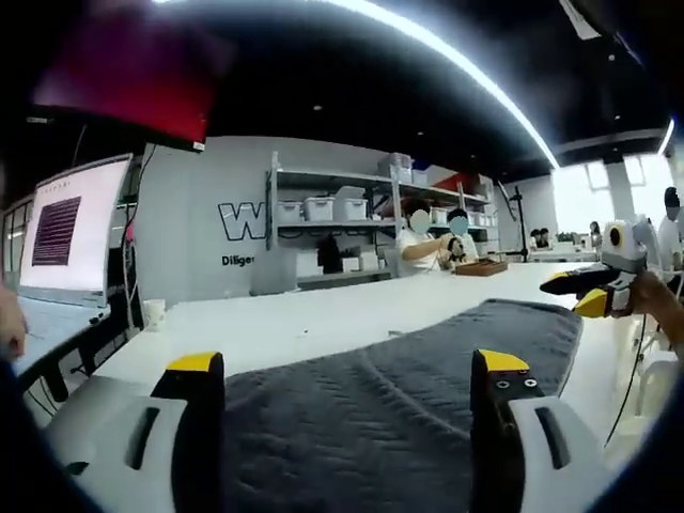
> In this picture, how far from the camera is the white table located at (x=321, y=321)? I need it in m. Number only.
0.61
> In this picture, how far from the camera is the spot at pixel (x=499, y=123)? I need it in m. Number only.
2.55
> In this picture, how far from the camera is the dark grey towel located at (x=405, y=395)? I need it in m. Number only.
0.23
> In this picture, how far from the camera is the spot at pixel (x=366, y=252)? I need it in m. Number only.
2.86
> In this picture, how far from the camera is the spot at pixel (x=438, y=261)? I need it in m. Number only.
1.61
